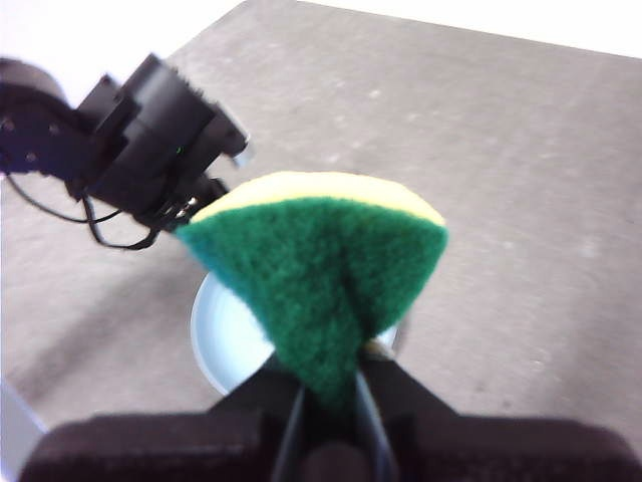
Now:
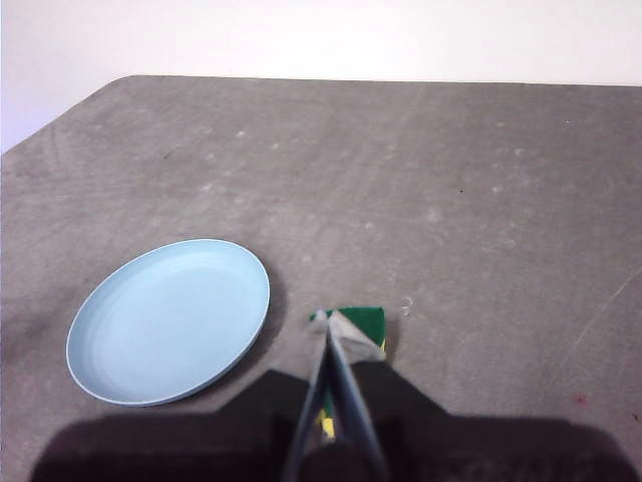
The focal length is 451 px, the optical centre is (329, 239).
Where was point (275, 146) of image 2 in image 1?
[411, 116]
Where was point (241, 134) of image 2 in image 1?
[375, 93]
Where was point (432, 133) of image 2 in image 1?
[605, 130]
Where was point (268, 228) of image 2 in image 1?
hidden
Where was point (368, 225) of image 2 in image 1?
[508, 245]
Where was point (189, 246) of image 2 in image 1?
hidden
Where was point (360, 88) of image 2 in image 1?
[521, 50]
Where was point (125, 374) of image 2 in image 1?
[245, 362]
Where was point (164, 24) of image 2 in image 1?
out of view
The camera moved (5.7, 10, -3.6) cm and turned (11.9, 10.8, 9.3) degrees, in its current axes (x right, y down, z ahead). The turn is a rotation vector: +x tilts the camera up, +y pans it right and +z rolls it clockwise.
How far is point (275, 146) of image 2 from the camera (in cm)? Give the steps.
Same point in image 1: (411, 116)
Lens distortion: small
Corrected for the turn = (411, 116) rotated by (-11.9, -10.8, -9.3) degrees = (311, 209)
Parallax in y = 209 − 146 = 63 px
Pixels from centre = 209 − 239 = -30 px
Depth = (focal length × move down − pixels from centre × move ahead) ÷ parallax = (451 × 10 − (-30) × (-3.6)) ÷ 63 = (4510 − 108) ÷ 63 = 4402 ÷ 63 = 69.9 cm
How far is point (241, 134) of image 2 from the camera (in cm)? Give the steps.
Same point in image 1: (375, 93)
Lens distortion: small
Corrected for the turn = (375, 93) rotated by (-11.9, -10.8, -9.3) degrees = (274, 192)
Parallax in y = 192 − 134 = 58 px
Pixels from centre = 192 − 239 = -47 px
Depth = (focal length × move down − pixels from centre × move ahead) ÷ parallax = (451 × 10 − (-47) × (-3.6)) ÷ 58 = (4510 − 169.2) ÷ 58 = 4340.8 ÷ 58 = 74.8 cm
